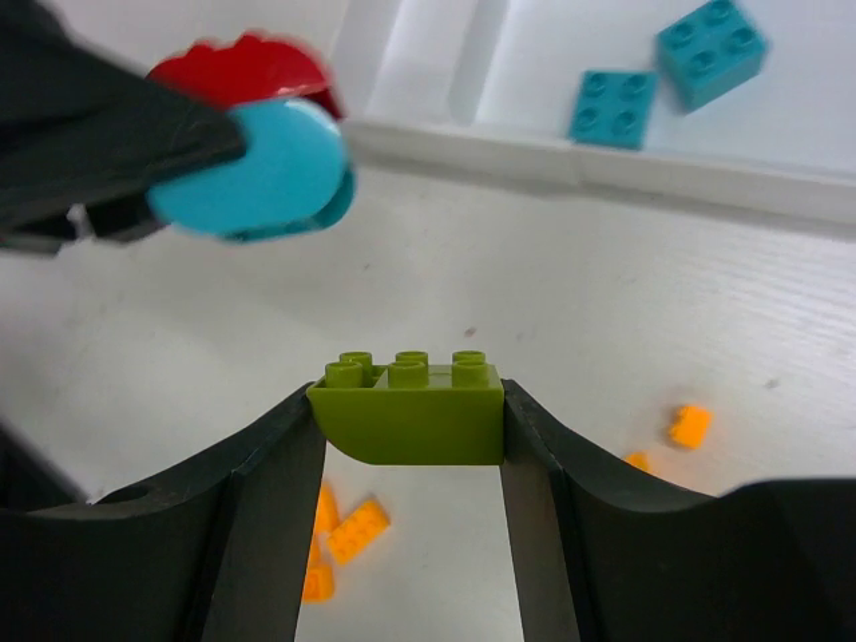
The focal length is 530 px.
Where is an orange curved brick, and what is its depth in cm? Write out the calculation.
Pixel: (331, 514)
Edge pixels: (327, 484), (327, 531)
Size in pixels = 531 - 484 = 47 px
True size: about 2.3 cm
Distance = focal length * true size / size in pixels = 530 * 2.3 / 47 = 25.9 cm
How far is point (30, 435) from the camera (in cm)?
38.1
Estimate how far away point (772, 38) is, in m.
0.22
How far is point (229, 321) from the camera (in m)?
0.32
